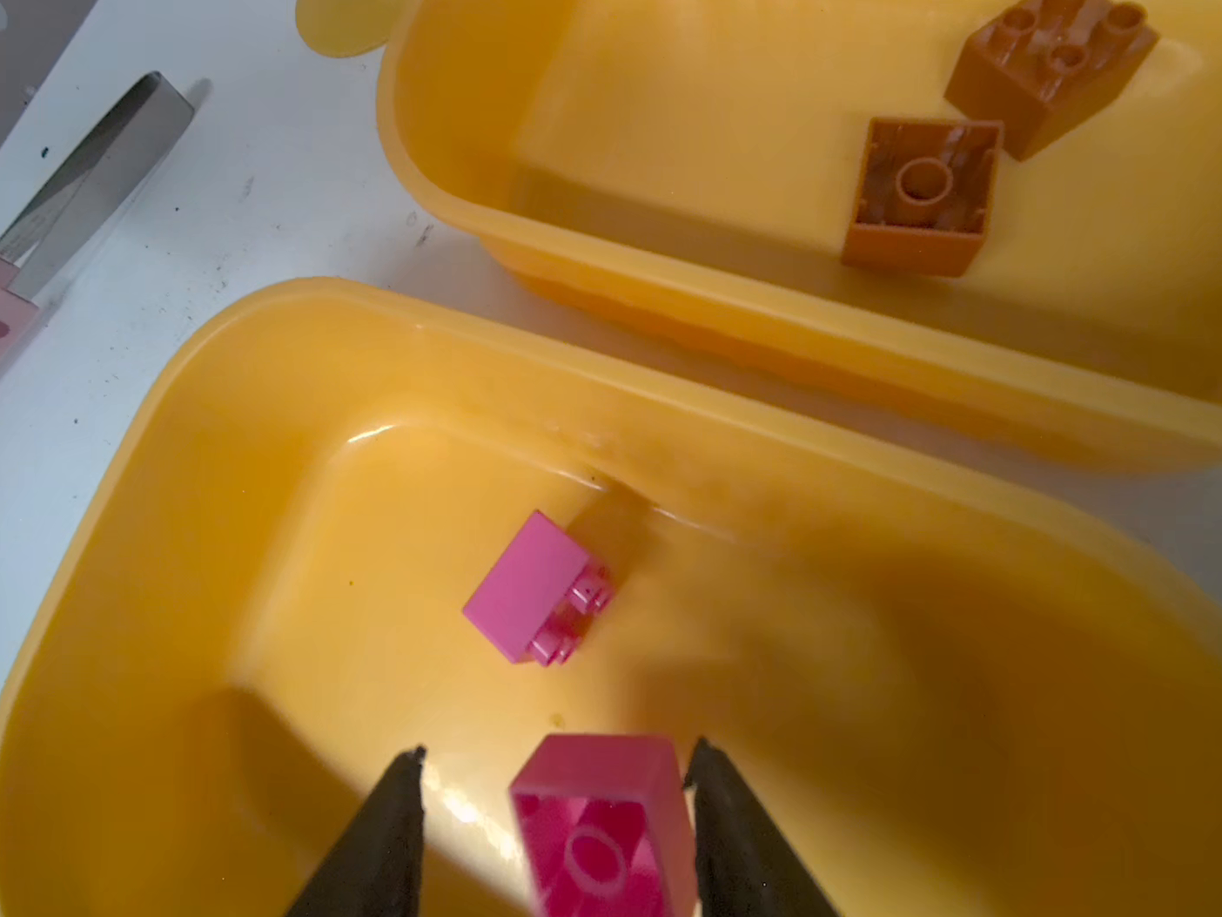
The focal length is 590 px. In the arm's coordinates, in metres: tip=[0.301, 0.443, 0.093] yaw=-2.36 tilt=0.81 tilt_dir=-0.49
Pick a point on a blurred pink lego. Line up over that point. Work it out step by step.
Blurred pink lego: pixel (600, 839)
Spot straight below the gripper: (602, 752)
Error right in the image ~ -0.001 m
Error up in the image ~ -0.015 m
Image right, in the arm's axes = (cos(yaw), sin(yaw)) = (cos(-2.36), sin(-2.36)) = (-0.710, -0.704)
Image up, in the arm's axes = (-sin(yaw), cos(yaw)) = (0.704, -0.710)
Move = error right * image right + error up * image up = -0.001 * (-0.710, -0.704) + (-0.015) * (0.704, -0.710) = (-0.010, 0.011) m
Target = tip + move = (0.301, 0.443) + (-0.010, 0.011) = (0.291, 0.454) m
Distance to move = sqrt((-0.010)**2 + 0.011**2) = 0.015 m
Lined up before moving (within 0.02 m)? 0.015 < 0.02, so yes
